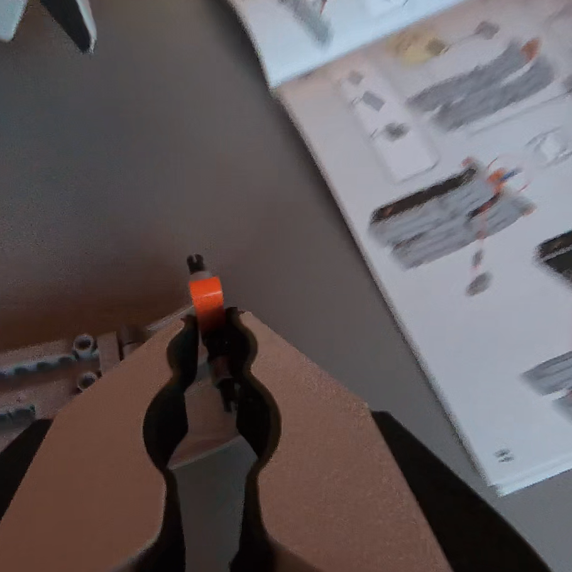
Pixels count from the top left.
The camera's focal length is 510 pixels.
- Could you estimate how far the surface at <28, 35> is from the camera?
- 277 mm.
- Find the depth of the surface at <411, 320>.
- 184 mm.
- At what distance from the camera does the surface at <474, 118> appear?
- 216 mm.
- Tell me the distance from the camera to the surface at <320, 407>.
- 96 mm.
- Depth estimate for the surface at <517, 86>, please.
- 220 mm.
